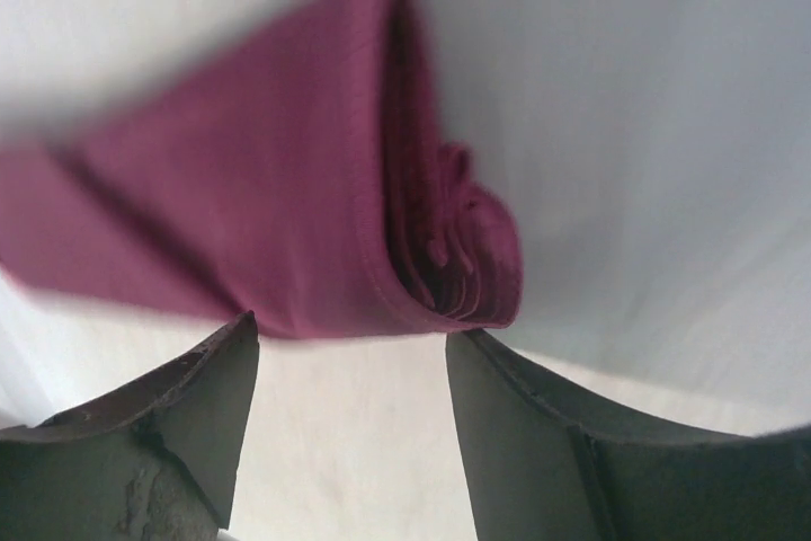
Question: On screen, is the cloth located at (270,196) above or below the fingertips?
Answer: Above

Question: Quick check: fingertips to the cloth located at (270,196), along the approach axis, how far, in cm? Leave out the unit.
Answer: 3.4

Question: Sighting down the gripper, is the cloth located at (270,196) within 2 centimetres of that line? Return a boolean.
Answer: False

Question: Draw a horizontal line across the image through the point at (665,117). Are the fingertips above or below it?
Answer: Below

